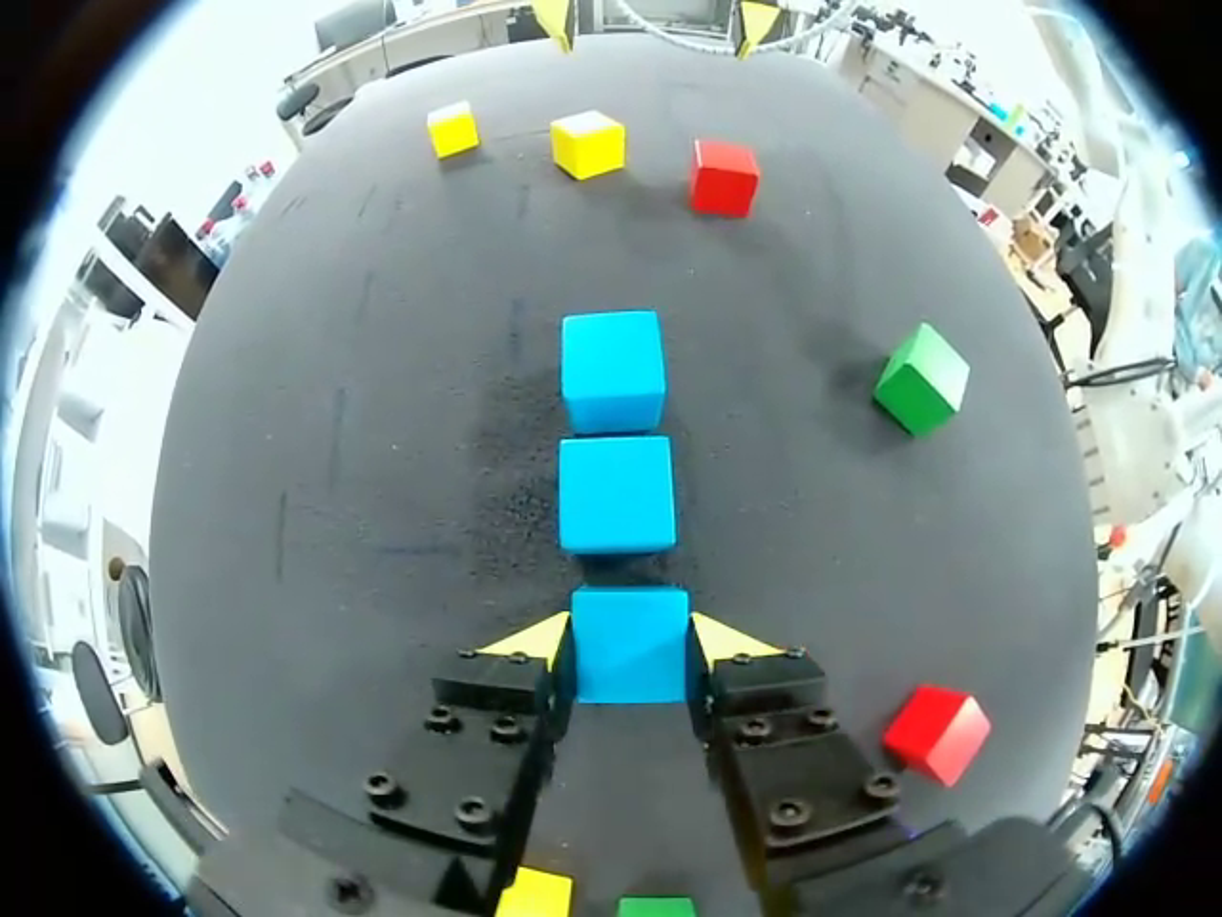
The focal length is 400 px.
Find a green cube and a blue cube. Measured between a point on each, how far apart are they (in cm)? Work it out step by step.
Green cube: at (923, 383), depth ~ 12.2 cm
Blue cube: at (613, 363), depth ~ 11.6 cm
Gap across the image ~ 11.8 cm
Depth gap = 12.2 - 11.6 = 0.6 cm
Straight-line distance = sqrt(gap across the image**2 + depth gap**2) = sqrt(11.8**2 + 0.6**2) = 11.8 cm
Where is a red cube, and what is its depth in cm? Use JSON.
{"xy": [722, 167], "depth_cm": 14.8}
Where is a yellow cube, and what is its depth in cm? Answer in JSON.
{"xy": [587, 142], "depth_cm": 15.9}
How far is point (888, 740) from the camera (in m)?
0.107
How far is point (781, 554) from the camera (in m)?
0.132
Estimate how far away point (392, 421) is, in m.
0.141
